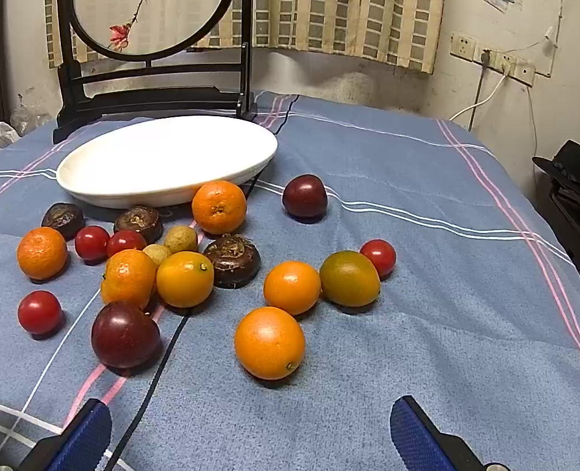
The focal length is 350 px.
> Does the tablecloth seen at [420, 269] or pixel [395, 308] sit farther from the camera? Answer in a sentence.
I'd go with the tablecloth seen at [420, 269].
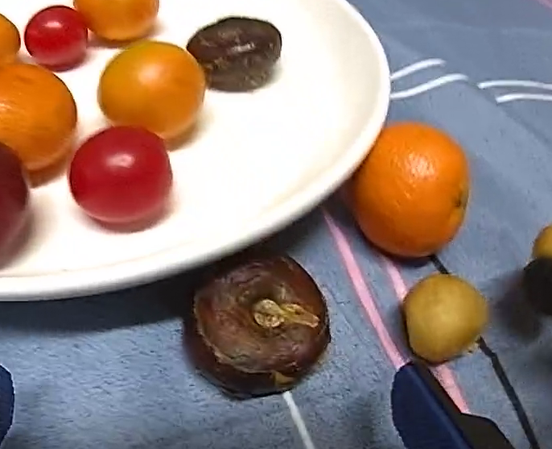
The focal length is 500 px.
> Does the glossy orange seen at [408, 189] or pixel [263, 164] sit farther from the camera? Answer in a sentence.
I'd go with pixel [263, 164].
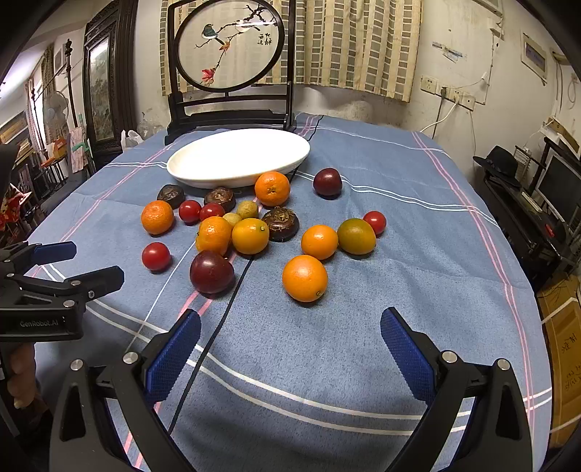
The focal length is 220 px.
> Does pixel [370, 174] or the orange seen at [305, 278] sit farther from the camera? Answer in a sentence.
I'd go with pixel [370, 174].
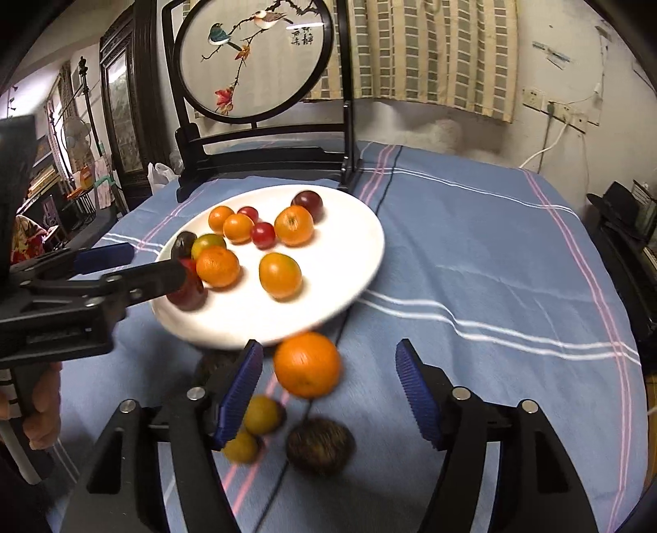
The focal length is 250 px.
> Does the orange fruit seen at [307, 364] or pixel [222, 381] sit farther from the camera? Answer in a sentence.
I'd go with the orange fruit seen at [307, 364].
